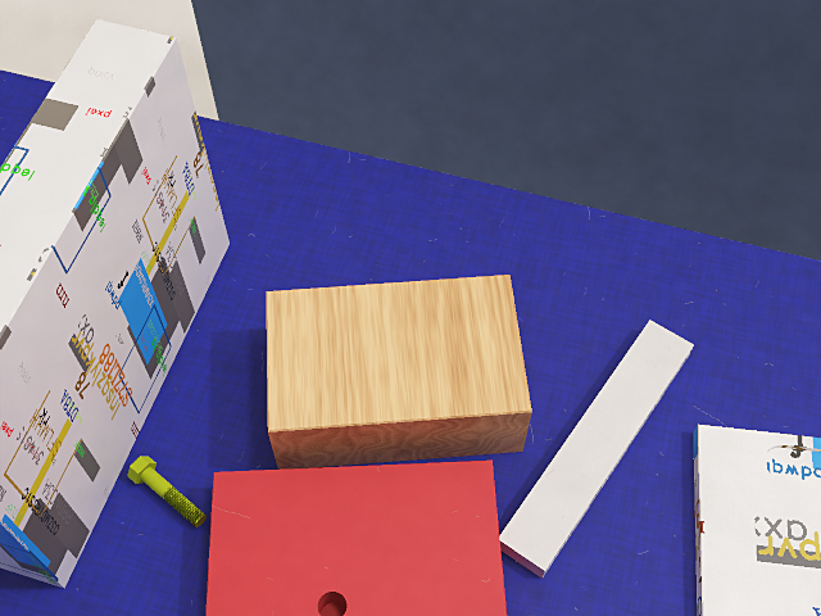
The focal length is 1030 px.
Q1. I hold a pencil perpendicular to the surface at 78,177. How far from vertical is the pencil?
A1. 0 deg

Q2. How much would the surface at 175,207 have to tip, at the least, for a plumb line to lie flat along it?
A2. 0 deg

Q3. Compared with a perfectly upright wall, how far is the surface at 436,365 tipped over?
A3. 90 deg

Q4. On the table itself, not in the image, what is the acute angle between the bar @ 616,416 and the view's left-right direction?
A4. 54 deg

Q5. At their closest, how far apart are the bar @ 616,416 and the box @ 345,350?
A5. 1.7 cm

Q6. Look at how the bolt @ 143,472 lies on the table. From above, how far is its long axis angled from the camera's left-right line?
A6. 40 deg

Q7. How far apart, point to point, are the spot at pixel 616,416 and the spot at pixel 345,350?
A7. 14.5 cm

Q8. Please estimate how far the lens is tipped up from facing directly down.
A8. 31 deg

